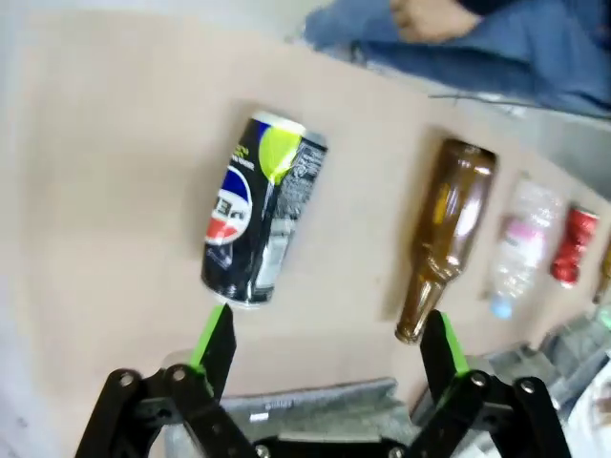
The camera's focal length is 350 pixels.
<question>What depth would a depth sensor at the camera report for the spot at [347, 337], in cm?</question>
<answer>33.6 centimeters</answer>
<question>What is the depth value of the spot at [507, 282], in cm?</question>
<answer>37.7 centimeters</answer>
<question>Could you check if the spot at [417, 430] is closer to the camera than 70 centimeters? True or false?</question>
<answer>True</answer>
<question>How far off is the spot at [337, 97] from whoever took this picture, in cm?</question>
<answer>24.1 centimeters</answer>
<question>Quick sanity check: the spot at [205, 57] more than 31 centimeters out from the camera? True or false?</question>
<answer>False</answer>
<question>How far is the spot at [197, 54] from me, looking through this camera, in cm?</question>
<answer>19.5 centimeters</answer>
